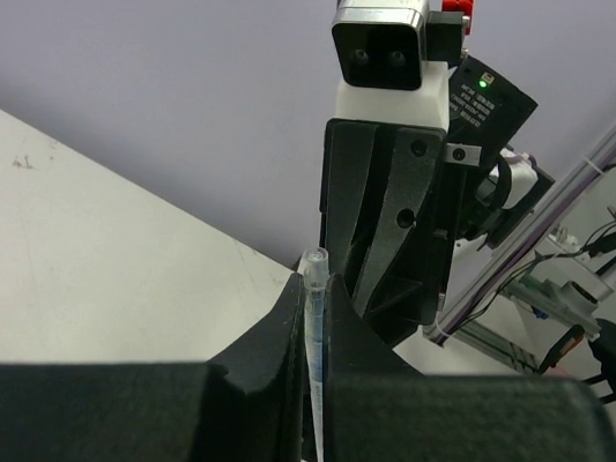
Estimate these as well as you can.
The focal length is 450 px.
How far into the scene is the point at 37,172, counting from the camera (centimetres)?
67.2 cm
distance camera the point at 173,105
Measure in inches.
29.5 in
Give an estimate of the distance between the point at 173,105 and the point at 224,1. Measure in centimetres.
18.3 cm
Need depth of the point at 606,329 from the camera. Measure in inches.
65.6 in
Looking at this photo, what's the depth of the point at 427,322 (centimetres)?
23.2 cm
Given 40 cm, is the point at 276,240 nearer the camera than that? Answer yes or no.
no
